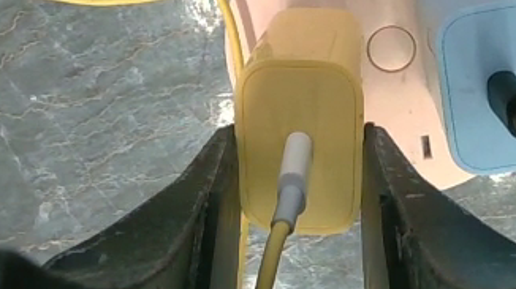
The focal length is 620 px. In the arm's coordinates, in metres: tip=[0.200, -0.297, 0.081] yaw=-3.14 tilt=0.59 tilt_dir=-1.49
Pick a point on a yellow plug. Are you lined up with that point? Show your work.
Yellow plug: at (299, 82)
Where the gripper would land: (304, 143)
Offset right in the picture ≈ 0.000 m
Offset up in the picture ≈ 0.021 m
Picture right, in the arm's axes = (cos(yaw), sin(yaw)) = (cos(-3.14), sin(-3.14)) = (-1.000, -0.002)
Picture up, in the arm's axes = (-sin(yaw), cos(yaw)) = (0.002, -1.000)
Move = offset right · picture right + offset up · picture up = 0.000 · (-1.000, -0.002) + 0.021 · (0.002, -1.000) = (0.000, -0.021) m
Goal = tip + move = (0.200, -0.297) + (0.000, -0.021) = (0.200, -0.318) m
Distance to move = √(0.000² + (-0.021)²) = 0.021 m
Lined up (within 0.02 m)? 0.021 ≥ 0.02, so no
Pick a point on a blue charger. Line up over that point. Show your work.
Blue charger: at (486, 27)
Where the gripper would land: (304, 143)
Offset right in the picture ≈ 0.041 m
Offset up in the picture ≈ 0.029 m
Picture right, in the arm's axes = (cos(yaw), sin(yaw)) = (cos(-3.14), sin(-3.14)) = (-1.000, -0.002)
Picture up, in the arm's axes = (-sin(yaw), cos(yaw)) = (0.002, -1.000)
Move = offset right · picture right + offset up · picture up = 0.041 · (-1.000, -0.002) + 0.029 · (0.002, -1.000) = (-0.041, -0.029) m
Goal = tip + move = (0.200, -0.297) + (-0.041, -0.029) = (0.159, -0.326) m
Distance to move = √((-0.041)² + (-0.029)²) = 0.050 m
Lined up before the move (within 0.02 m)? 0.050 ≥ 0.02, so no
